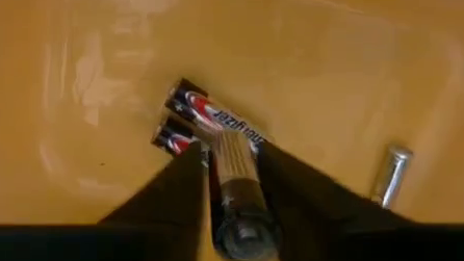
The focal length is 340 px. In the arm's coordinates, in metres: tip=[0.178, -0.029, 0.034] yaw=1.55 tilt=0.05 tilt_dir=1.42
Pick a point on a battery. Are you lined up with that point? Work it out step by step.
Battery: at (230, 182)
Spot straight below the gripper: (230, 159)
Error right in the image ≈ -0.003 m
Error up in the image ≈ 0.009 m (measured in the arm's xy plane; from this camera angle, the point appears below the landing spot)
Image right, in the arm's axes = (cos(yaw), sin(yaw)) = (cos(1.55), sin(1.55)) = (0.021, 1.000)
Image up, in the arm's axes = (-sin(yaw), cos(yaw)) = (-1.000, 0.021)
Move = error right × image right + error up × image up = -0.003 × (0.021, 1.000) + 0.009 × (-1.000, 0.021) = (-0.009, -0.003) m
New position = tip + move = (0.178, -0.029) + (-0.009, -0.003) = (0.169, -0.032) m
Length of the move = √((-0.009)² + (-0.003)²) = 0.009 m
Lined up (within 0.02 m)? 0.009 < 0.02, so yes
